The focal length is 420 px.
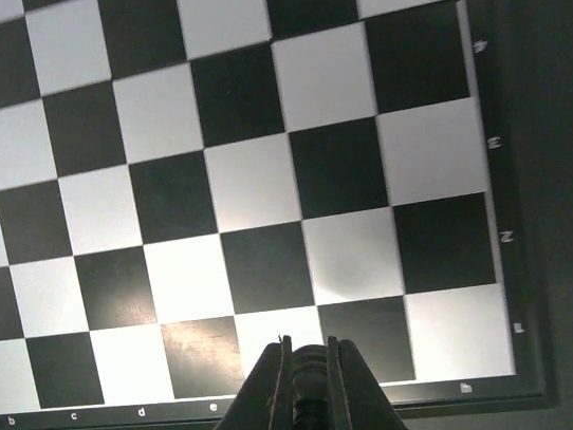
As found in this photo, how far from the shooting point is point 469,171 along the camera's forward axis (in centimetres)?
13.6

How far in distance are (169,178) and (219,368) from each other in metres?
0.075

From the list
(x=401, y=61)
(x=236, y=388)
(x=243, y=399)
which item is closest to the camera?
(x=243, y=399)

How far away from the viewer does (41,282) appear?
17.1 cm

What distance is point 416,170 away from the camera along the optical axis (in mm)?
139

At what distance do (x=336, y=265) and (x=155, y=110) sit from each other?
0.088 m

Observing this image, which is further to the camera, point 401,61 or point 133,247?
point 133,247

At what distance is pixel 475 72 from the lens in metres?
0.133

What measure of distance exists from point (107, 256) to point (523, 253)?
0.153 m

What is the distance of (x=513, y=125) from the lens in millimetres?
134

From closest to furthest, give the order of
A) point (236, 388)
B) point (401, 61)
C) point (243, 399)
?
point (243, 399)
point (401, 61)
point (236, 388)

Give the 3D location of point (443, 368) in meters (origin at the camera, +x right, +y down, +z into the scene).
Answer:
(0.055, 0.054, 0.143)

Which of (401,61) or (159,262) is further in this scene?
(159,262)

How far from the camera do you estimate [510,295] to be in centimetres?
13.7

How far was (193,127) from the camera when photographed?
0.153 m

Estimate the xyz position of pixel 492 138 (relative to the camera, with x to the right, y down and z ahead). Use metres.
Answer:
(0.068, -0.025, 0.134)

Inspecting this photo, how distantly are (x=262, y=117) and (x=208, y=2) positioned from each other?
1.79 inches

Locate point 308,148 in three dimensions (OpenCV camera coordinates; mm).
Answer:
(8, -23, 145)

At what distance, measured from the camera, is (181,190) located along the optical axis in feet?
0.510

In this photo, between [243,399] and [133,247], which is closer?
[243,399]

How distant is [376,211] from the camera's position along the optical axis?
0.143 m

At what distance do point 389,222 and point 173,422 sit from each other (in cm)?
11.7

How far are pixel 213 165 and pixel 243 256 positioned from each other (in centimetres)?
3.5
